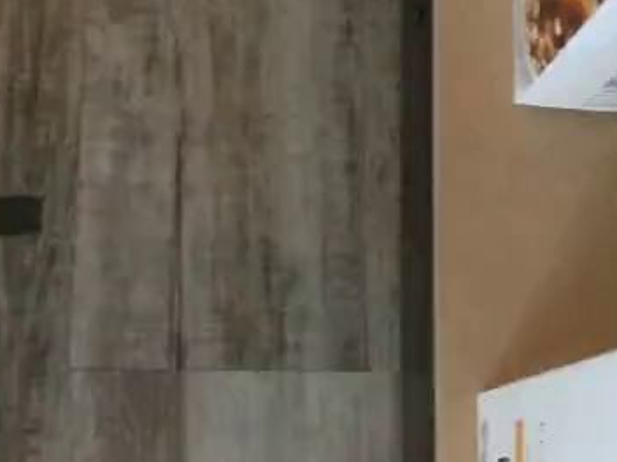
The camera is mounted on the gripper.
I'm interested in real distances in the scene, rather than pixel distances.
Give me the direct distance from the point at (226, 135) to the point at (177, 441). Tell me briefly.
Best guess: 14.4 centimeters.

Relative to the camera, is the point at (565, 39) farther off than the point at (63, 342)?
No.

Depth to the point at (177, 441), please. Tell me briefly.
It's about 46.4 centimeters away.

